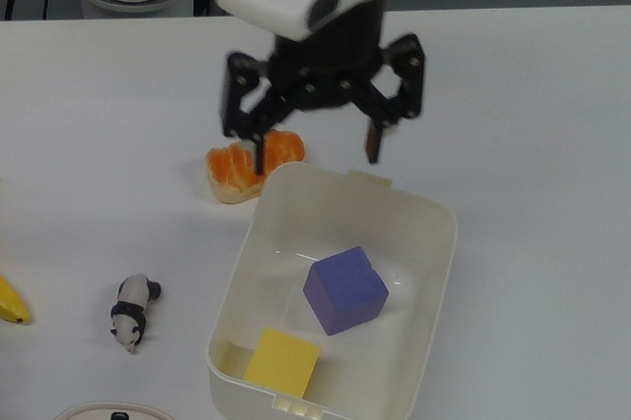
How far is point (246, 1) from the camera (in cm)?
52.0
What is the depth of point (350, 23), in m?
0.566
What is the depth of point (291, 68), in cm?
62.0
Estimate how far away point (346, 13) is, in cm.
55.9
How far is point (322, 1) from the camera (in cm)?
52.0
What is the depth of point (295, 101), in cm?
63.5
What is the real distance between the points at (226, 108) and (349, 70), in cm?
9.7
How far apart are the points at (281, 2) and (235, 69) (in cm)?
11.6
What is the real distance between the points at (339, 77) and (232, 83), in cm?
7.7
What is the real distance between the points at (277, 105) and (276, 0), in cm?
13.7
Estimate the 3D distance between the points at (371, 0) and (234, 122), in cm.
13.5
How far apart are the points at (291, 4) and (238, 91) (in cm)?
12.6
